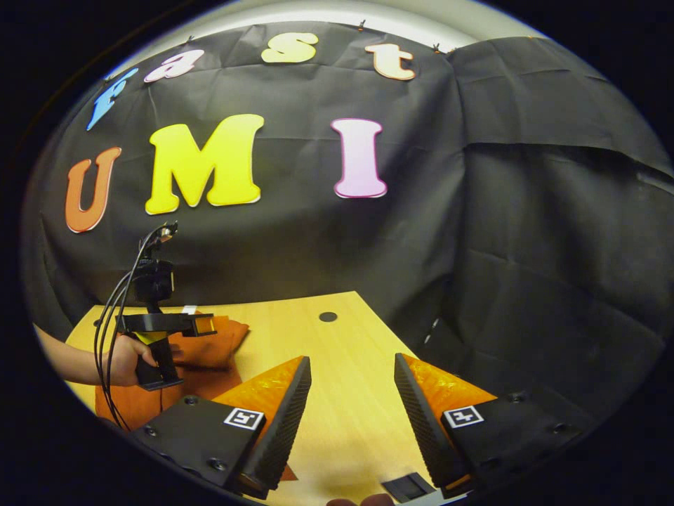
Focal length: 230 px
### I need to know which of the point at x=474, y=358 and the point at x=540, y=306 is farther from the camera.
The point at x=474, y=358

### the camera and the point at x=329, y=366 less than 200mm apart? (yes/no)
No

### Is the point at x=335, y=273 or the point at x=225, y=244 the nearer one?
The point at x=225, y=244

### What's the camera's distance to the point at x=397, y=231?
742mm

